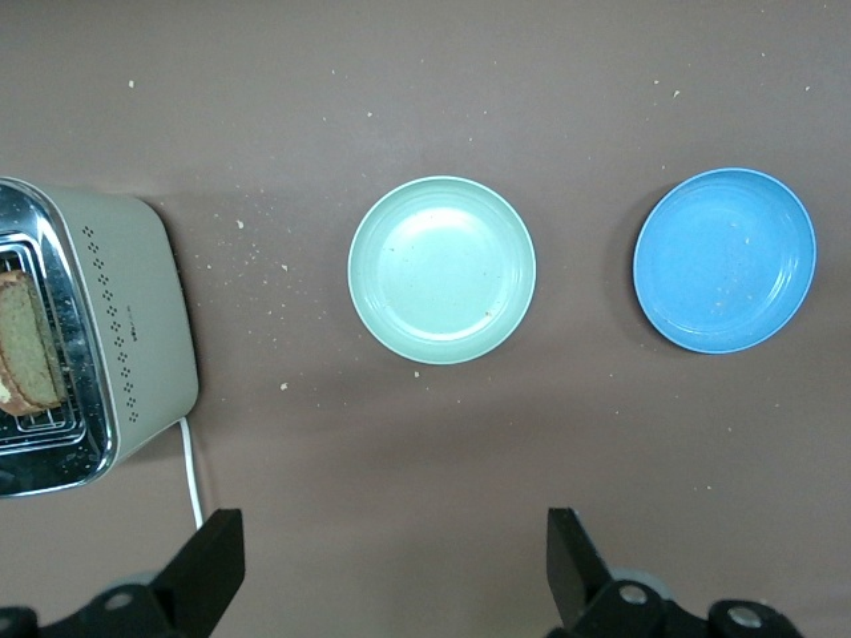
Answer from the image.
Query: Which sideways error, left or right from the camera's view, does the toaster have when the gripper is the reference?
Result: left
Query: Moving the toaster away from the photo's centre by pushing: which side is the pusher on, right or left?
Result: right
